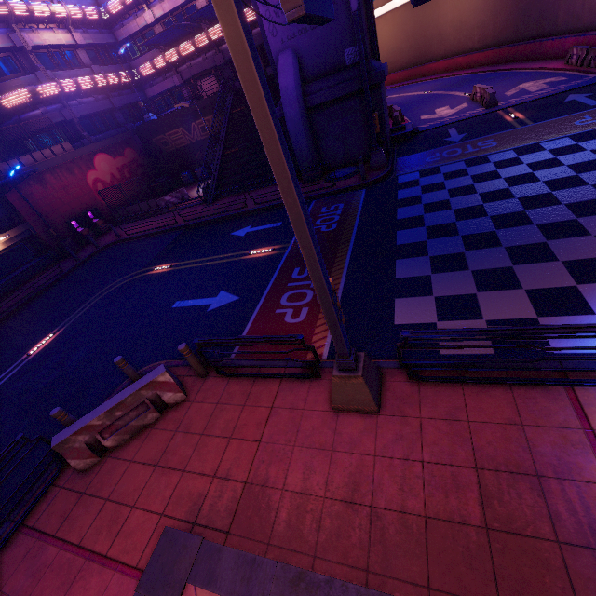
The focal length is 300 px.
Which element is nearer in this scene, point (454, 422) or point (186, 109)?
point (454, 422)

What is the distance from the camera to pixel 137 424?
6.57 metres

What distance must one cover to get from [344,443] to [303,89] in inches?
668

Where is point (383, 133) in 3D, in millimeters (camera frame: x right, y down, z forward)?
(4615, -8903, 16141)

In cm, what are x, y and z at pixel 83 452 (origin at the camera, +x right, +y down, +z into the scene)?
(-445, 319, 618)

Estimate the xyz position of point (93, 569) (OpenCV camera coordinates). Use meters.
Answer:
(-3.25, 4.32, 4.74)

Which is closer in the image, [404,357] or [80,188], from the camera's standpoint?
[404,357]

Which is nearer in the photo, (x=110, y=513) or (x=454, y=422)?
(x=454, y=422)

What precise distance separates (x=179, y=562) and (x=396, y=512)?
326cm

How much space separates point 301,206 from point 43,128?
95.1ft

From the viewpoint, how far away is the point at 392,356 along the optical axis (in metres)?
6.34

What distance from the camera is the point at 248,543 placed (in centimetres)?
435

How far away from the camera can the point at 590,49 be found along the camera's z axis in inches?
693

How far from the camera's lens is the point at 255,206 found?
17156 mm

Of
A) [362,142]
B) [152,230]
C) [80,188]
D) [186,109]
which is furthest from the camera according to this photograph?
[186,109]

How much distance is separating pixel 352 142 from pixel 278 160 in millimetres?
15791

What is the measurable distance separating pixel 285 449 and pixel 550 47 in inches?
1322

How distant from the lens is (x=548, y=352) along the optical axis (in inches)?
210

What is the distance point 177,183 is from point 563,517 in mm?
35653

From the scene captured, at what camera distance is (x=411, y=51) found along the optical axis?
37469 millimetres

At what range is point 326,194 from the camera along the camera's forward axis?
15.3 metres

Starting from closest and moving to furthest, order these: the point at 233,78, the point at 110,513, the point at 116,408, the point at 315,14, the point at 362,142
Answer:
the point at 315,14
the point at 110,513
the point at 116,408
the point at 362,142
the point at 233,78

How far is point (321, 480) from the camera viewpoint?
4.70 m
